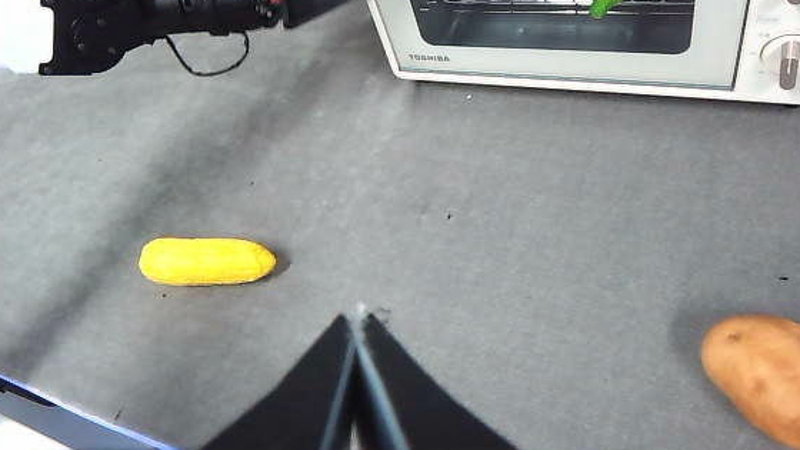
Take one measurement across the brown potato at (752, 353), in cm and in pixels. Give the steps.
Physical span ≈ 6.5 cm
Edge pixels: (752, 315), (752, 425)
Apparent span = 425 − 315 = 110 px
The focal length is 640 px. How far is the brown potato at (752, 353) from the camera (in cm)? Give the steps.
Depth = focal length × physical span / apparent span = 640 × 6.5 / 110 = 37.8 cm
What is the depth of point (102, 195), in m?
0.716
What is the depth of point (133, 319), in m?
0.604
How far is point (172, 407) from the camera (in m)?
0.539
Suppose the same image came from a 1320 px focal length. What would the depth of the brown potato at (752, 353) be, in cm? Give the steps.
Depth = focal length × physical span / apparent span = 1320 × 6.5 / 110 = 78.0 cm
